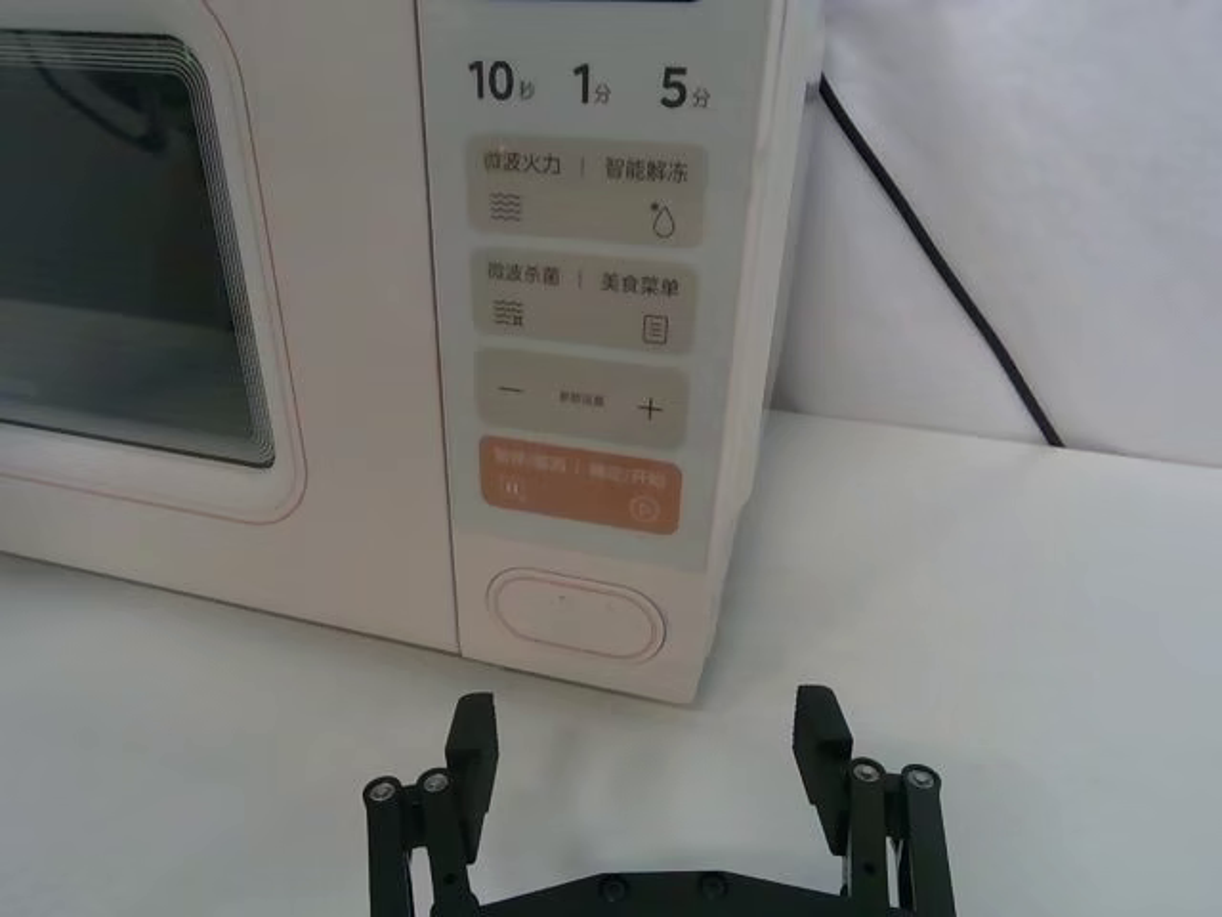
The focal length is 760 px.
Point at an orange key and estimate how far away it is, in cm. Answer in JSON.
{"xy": [585, 495], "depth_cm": 21.1}
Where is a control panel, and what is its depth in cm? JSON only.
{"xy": [585, 287], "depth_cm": 18.5}
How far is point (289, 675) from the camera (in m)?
0.264
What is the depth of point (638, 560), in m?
0.217
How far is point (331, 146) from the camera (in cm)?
18.7
